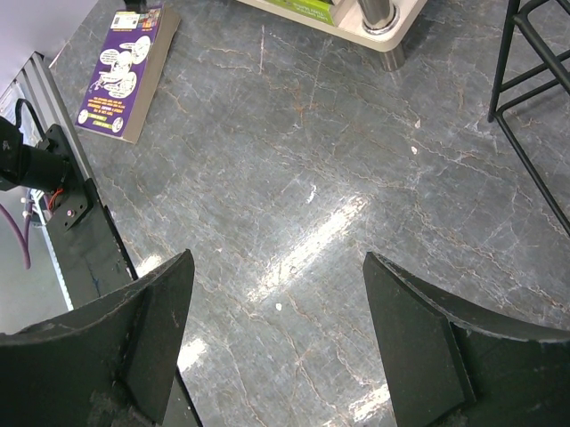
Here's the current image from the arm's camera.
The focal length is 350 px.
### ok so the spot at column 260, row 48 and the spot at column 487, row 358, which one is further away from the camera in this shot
spot at column 260, row 48

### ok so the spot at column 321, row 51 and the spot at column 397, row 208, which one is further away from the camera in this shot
spot at column 321, row 51

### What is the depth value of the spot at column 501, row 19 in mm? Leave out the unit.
311

